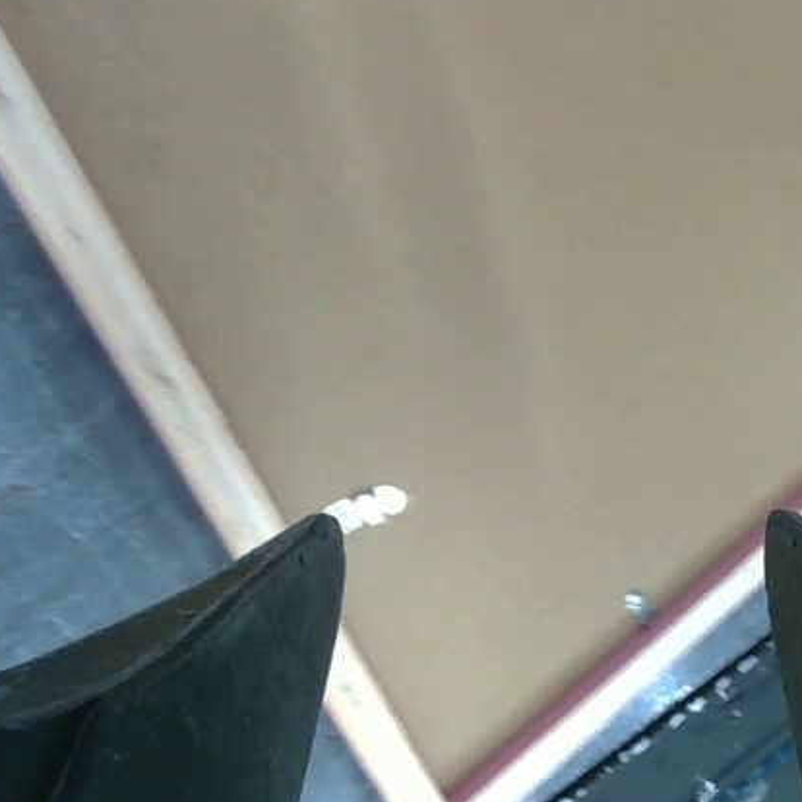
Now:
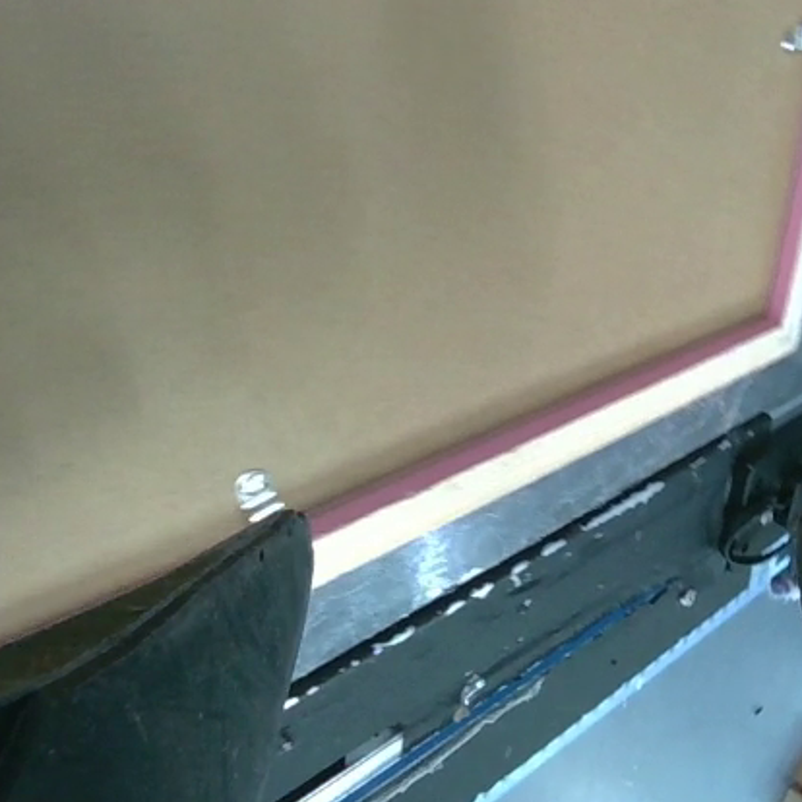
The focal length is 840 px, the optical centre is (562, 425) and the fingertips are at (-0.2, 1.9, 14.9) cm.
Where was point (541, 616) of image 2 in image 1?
[752, 725]
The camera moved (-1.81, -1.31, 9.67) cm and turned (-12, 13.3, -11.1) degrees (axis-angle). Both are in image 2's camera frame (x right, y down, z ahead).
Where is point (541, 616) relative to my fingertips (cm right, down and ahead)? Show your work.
Match in image 1: (752, 725)
Lens distortion: small
With the camera's turn undone = (752, 725) rotated by (12, -13.3, 11.1) degrees = (509, 545)
Disparity in y = 545 - 616 = -71 px
Pixels from centre = 545 - 425 = 120 px
Depth = (focal length · move down - pixels from centre · move ahead) / disparity = (840 · (-1.31) - 120 · 9.67) / (-71) = (-1100.4 - 1160.4) / (-71) = -2260.8 / (-71) = 31.8 cm
Right of the camera = (x - centre x) · depth / focal length = (541 - 562) · 31.8 / 840 = -0.8 cm
Down from the camera = (y - centre y) · depth / focal length = (616 - 425) · 31.8 / 840 = 7.2 cm
Offset = (right, down, depth) - fingertips = (-0.8, 7.2, 31.8) - (-0.2, 1.9, 14.9) = (-0.6, 5.3, 16.9) cm
Would the fingertips close on that exact spot? no
